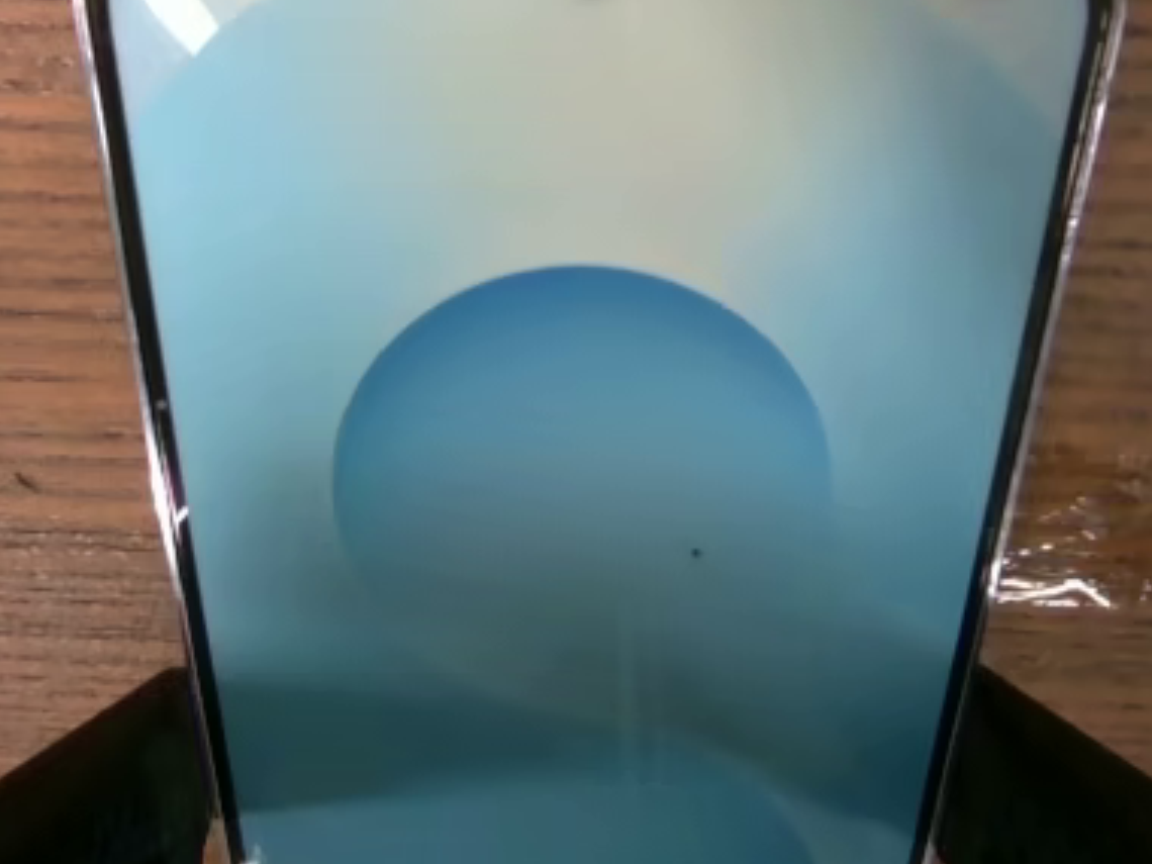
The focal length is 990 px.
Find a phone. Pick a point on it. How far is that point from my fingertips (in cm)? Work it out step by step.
Where the fingertips would meet: at (568, 719), depth ≈ 9.5 cm
Phone: at (598, 153), depth ≈ 6.7 cm
Ahead = object depth − fingertip depth = 6.7 − 9.5 = -2.8 cm
Right of the fingertips ≈ 0.2 cm
Down from the fingertips ≈ -4.9 cm
Distance = √(ahead² + right² + down²) = √((-2.8)² + 0.2² + (-4.9)²) = 5.6 cm
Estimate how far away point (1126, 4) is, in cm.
7.8
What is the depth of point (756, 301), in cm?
7.1
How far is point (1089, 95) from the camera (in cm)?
7.2
